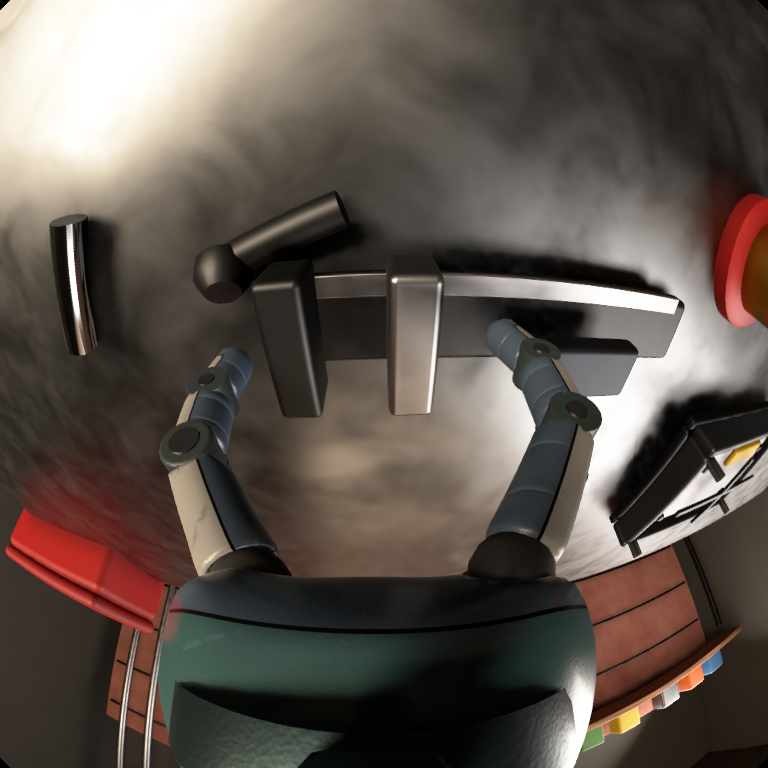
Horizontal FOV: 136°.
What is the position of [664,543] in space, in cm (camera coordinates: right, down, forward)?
(68.2, 38.8, 50.5)

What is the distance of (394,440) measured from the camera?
0.20 meters

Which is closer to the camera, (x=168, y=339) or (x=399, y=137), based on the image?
(x=399, y=137)

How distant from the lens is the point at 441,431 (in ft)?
0.64

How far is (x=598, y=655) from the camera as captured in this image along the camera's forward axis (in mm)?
1347

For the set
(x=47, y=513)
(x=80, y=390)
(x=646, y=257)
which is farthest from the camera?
(x=47, y=513)

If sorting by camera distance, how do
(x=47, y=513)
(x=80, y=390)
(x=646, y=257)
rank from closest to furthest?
1. (x=646, y=257)
2. (x=80, y=390)
3. (x=47, y=513)

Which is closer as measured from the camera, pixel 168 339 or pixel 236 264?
pixel 236 264

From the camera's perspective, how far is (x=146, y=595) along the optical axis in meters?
0.46

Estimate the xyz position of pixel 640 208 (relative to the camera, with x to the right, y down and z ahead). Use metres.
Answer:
(0.126, -0.086, 0.106)

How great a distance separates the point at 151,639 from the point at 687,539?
460.4cm

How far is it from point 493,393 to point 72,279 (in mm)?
237

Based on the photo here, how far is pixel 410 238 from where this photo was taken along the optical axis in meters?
0.12

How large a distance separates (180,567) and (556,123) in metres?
0.67

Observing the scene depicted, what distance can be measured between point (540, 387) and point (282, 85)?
13.8 centimetres

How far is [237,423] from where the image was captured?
0.19m

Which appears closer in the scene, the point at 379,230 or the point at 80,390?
the point at 379,230

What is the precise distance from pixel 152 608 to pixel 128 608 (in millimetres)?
77

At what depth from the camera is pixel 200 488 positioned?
2.46 inches

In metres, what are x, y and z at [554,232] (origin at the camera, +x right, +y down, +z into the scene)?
(0.076, -0.067, 0.119)

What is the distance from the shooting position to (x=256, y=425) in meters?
0.19

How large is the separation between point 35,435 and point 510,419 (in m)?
0.47

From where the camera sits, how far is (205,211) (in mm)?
109
